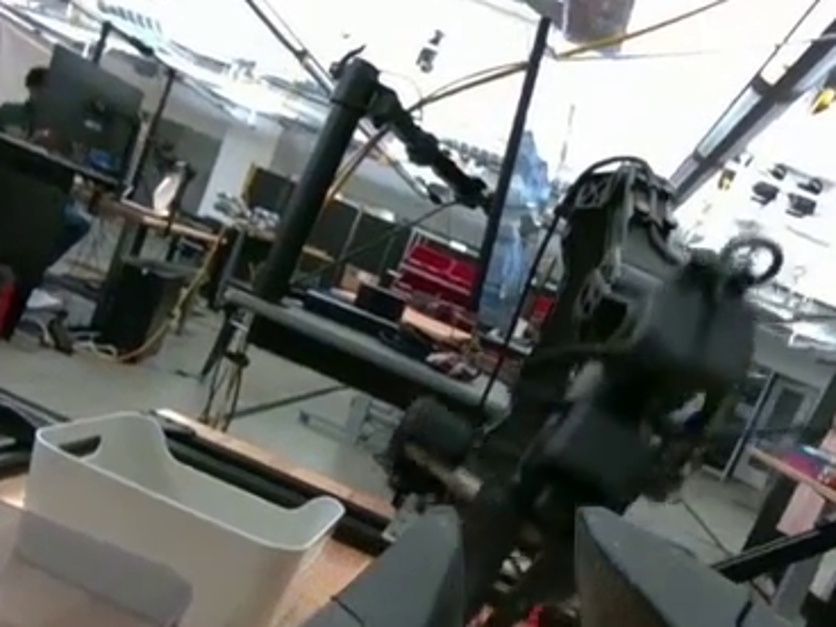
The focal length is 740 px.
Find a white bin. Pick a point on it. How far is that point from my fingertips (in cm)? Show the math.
Where the fingertips would meet: pixel (522, 538), depth ~ 11.0 cm
White bin: pixel (116, 491), depth ~ 45.4 cm
Ahead = object depth - fingertip depth = 45.4 - 11.0 = 34.4 cm
Right of the fingertips ~ -21.9 cm
Down from the fingertips ~ 3.2 cm
Straight-line distance = sqrt(ahead**2 + right**2 + down**2) = sqrt(34.4**2 + (-21.9)**2 + 3.2**2) = 40.9 cm
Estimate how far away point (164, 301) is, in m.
4.310
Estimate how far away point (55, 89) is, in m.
3.741
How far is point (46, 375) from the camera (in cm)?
355.6
